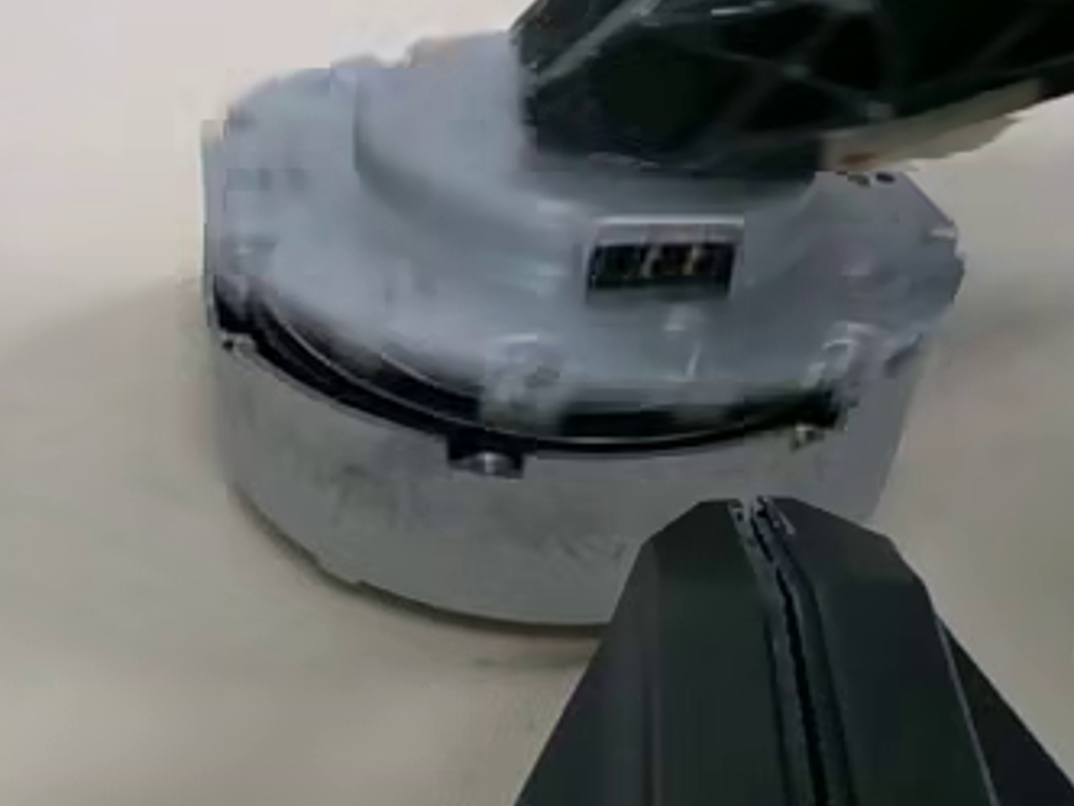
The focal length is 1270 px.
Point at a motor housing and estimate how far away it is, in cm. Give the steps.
Position in the image: (548, 535)
Opposite edges: (203, 227), (888, 474)
Size in pixels = √((888 − 203)² + (474 − 227)²) = 728 px
True size ≈ 8.1 cm
Depth = focal length × true size ÷ size in pixels = 1270 × 8.1 ÷ 728 = 14.1 cm
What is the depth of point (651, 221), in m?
0.124
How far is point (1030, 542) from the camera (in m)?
0.168
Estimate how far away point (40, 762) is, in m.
0.126
